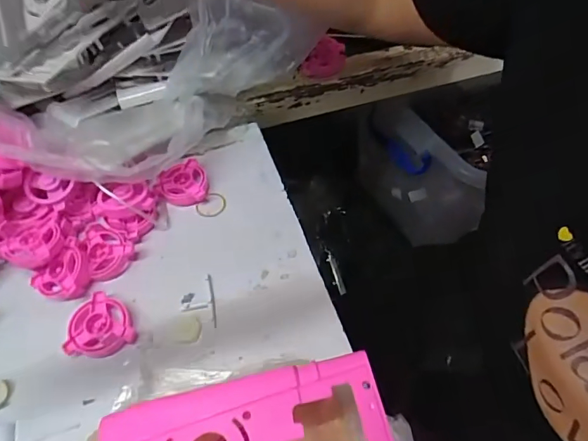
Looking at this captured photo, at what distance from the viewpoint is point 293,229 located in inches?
16.90

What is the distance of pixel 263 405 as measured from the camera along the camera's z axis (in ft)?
0.806

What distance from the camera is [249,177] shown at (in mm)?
469

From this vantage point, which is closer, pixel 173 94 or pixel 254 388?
pixel 254 388

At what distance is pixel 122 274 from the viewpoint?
0.404 m

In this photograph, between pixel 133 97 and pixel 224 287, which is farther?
pixel 133 97

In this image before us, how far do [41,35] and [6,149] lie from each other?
138 millimetres

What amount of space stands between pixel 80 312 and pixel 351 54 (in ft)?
1.446

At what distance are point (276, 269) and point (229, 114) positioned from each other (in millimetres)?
201

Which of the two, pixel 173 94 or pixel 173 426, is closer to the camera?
pixel 173 426

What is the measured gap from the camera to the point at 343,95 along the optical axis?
559mm

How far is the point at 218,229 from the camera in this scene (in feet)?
1.426

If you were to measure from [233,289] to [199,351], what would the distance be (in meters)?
0.061

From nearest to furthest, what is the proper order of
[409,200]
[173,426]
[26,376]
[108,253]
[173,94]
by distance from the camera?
[173,426] → [26,376] → [108,253] → [173,94] → [409,200]

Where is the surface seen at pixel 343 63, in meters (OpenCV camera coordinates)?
(0.063, -0.200, 0.553)

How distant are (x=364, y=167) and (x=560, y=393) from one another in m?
0.736

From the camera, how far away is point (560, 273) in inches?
9.02

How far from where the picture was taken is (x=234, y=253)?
0.419m

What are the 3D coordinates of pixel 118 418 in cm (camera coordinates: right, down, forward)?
(-10.3, 11.6, 25.5)

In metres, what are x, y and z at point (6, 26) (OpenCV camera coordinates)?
(-0.254, -0.171, 0.381)

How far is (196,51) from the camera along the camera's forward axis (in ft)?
1.386

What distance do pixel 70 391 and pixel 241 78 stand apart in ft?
1.091

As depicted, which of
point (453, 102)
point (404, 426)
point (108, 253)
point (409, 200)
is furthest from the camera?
point (453, 102)
